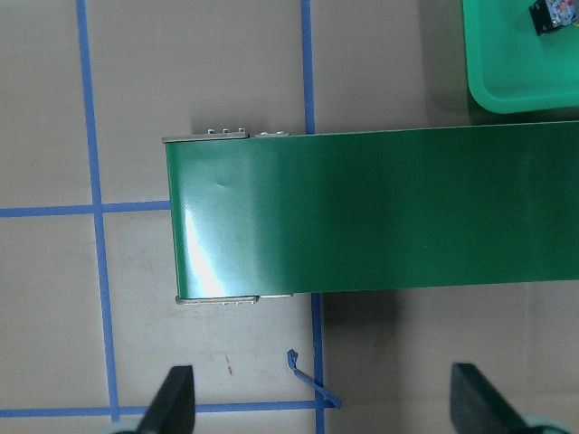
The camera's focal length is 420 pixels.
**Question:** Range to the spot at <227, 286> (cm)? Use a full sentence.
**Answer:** From the look of it, the spot at <227, 286> is 39.8 cm from the camera.

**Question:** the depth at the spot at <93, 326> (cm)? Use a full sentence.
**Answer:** The camera is separated from the spot at <93, 326> by 47.9 cm.

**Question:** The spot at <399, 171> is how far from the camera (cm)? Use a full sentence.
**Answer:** The spot at <399, 171> has a depth from the camera of 38.7 cm.

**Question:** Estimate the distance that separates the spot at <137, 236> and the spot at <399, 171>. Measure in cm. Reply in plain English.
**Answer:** Straight-line distance, the spot at <137, 236> to the spot at <399, 171>: 29.1 cm.

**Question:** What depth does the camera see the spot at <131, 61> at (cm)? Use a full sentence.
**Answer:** The spot at <131, 61> sits 45.2 cm from the camera.

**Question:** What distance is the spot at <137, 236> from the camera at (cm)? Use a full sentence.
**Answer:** The spot at <137, 236> sits 46.9 cm from the camera.

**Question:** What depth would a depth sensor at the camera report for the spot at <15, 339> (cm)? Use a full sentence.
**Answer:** The spot at <15, 339> appears at a camera distance of 48.2 cm.

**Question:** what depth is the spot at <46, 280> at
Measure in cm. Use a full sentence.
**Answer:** The spot at <46, 280> has a depth from the camera of 47.5 cm.

